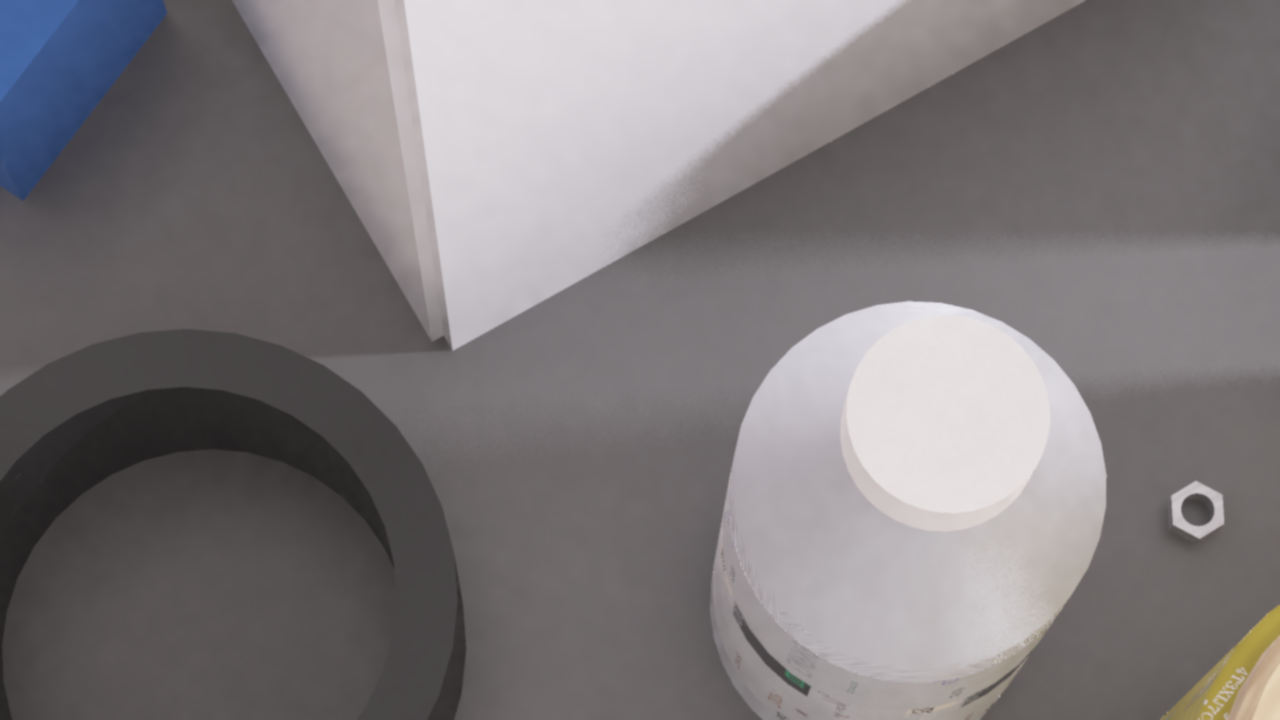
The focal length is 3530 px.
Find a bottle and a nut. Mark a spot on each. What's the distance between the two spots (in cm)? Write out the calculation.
Bottle: at (902, 518), depth ~ 52.4 cm
Nut: at (1205, 497), depth ~ 66.5 cm
Gap across the image ~ 6.8 cm
Depth gap = 66.5 - 52.4 = 14.1 cm
Total distance = sqrt(gap across the image**2 + depth gap**2) = sqrt(6.8**2 + 14.1**2) = 15.7 cm
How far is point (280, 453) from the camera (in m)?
0.660
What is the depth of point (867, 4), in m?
0.615
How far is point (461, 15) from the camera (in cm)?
50.9
